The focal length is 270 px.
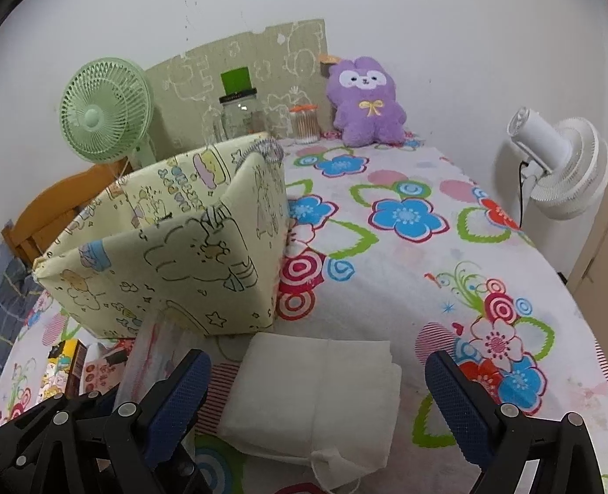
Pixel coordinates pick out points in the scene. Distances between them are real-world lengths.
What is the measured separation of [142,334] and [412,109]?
655mm

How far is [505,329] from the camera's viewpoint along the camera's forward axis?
136 mm

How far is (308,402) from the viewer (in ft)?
0.356

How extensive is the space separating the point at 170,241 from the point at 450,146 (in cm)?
68.7

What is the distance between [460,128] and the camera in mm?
553

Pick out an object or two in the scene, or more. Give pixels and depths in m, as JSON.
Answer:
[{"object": "table", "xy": [429, 284], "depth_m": 0.183}, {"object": "folded white cloth", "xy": [315, 393], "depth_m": 0.112}]

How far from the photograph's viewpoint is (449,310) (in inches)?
6.33

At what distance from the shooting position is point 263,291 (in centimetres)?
15.6

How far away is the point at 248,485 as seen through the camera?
96 millimetres

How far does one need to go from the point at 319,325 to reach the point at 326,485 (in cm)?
10.6

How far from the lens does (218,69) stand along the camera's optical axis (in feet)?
1.621

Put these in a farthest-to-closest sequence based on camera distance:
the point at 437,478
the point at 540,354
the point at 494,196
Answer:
the point at 494,196
the point at 540,354
the point at 437,478

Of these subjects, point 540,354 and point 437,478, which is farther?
point 540,354

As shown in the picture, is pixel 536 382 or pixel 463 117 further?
pixel 463 117

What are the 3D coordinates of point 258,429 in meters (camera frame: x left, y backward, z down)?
(0.022, -0.102, 0.083)

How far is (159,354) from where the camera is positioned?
0.139 meters

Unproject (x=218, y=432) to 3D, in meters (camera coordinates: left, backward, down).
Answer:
(0.045, -0.109, 0.092)

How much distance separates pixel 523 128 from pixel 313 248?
0.542m
